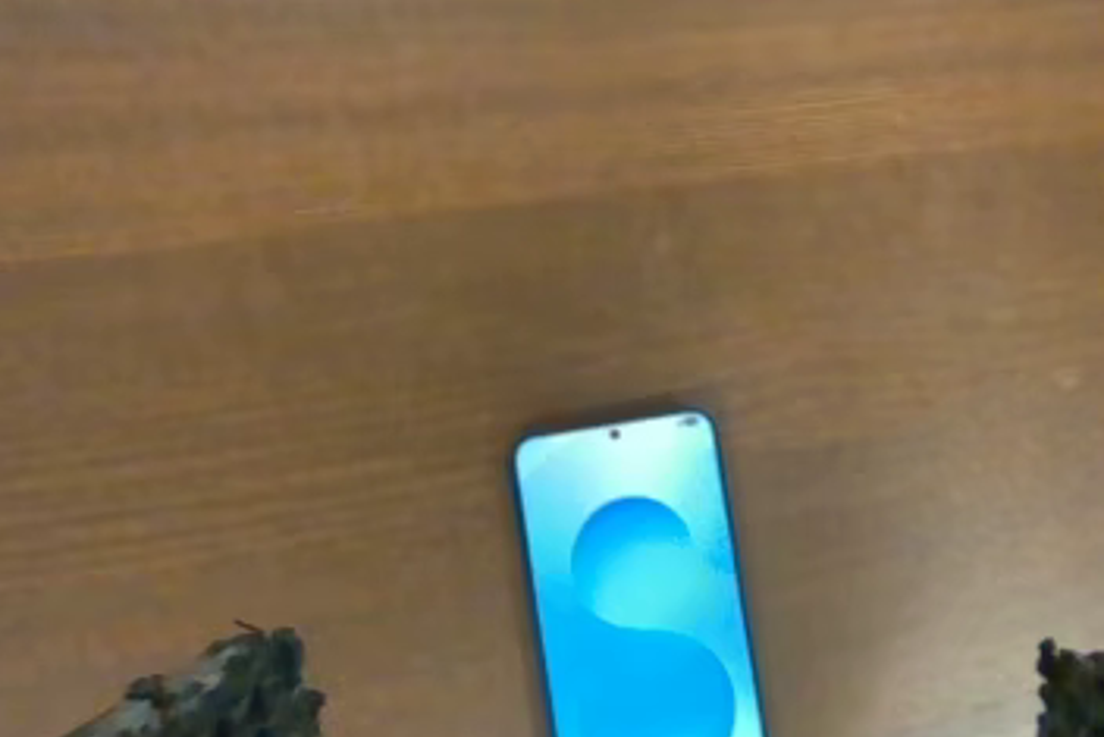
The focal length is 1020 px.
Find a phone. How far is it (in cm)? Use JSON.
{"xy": [657, 722], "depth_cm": 35.3}
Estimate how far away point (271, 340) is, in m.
0.343
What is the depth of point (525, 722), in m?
0.350
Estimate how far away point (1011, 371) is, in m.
0.423
